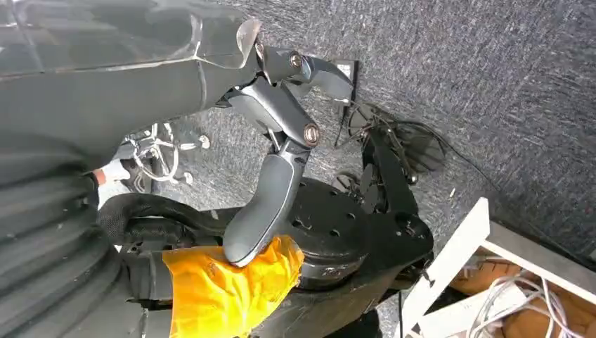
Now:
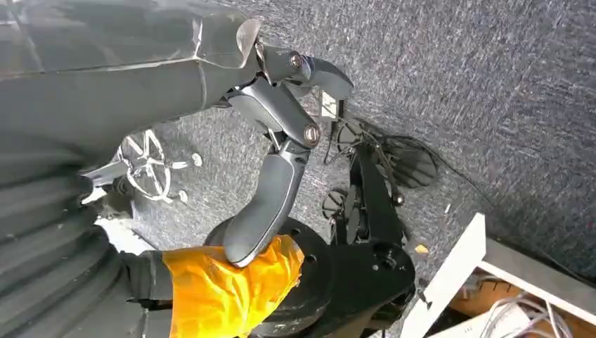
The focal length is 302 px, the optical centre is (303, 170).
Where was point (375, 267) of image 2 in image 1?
[398, 233]
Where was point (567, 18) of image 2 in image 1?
[578, 11]
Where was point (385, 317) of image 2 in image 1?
[407, 278]
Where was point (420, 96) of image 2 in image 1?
[432, 83]
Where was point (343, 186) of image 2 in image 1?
[351, 170]
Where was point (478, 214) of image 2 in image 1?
[481, 198]
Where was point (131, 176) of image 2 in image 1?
[137, 157]
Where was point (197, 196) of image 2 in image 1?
[202, 179]
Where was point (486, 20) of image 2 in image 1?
[500, 10]
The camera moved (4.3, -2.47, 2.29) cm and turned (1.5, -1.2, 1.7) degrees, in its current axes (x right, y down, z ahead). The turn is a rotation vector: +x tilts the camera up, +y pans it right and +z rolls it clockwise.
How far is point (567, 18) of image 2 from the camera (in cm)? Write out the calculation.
Match in image 1: (578, 11)
Lens distortion: small
With the camera's turn undone = (578, 11) rotated by (-1.5, 1.2, -1.7) degrees = (581, 10)
Disparity in x = 581 - 567 = 14 px
Pixels from centre = 581 - 303 = 278 px
Depth = (focal length × move right - pixels from centre × move ahead) / disparity = (302 × 4.3 - 278 × 2.29) / 14 = (1298.6 - 636.62) / 14 = 661.98 / 14 = 47.3 cm
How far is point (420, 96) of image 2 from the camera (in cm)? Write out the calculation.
Match in image 1: (432, 83)
Lens distortion: small
With the camera's turn undone = (432, 83) rotated by (-1.5, 1.2, -1.7) degrees = (436, 87)
Disparity in x = 436 - 420 = 16 px
Pixels from centre = 436 - 303 = 133 px
Depth = (focal length × move right - pixels from centre × move ahead) / disparity = (302 × 4.3 - 133 × 2.29) / 16 = (1298.6 - 304.57) / 16 = 994.03 / 16 = 62.1 cm
